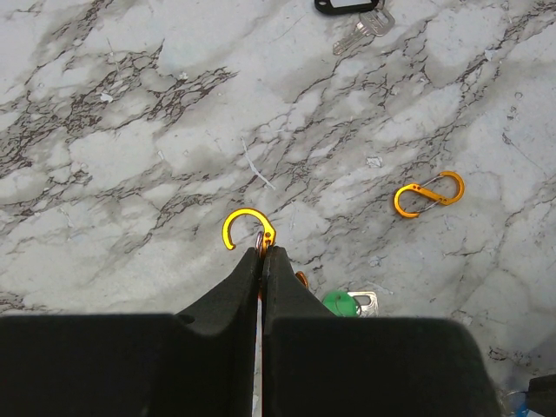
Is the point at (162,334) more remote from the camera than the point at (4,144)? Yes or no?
No.
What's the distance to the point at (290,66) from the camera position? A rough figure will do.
Its depth is about 24 centimetres.
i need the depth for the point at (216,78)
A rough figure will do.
Depth: 24 centimetres.
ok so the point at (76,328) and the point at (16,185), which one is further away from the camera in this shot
It's the point at (16,185).
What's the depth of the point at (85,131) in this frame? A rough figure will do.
Somewhere near 23 centimetres.
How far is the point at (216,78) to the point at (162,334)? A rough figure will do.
About 24 centimetres.
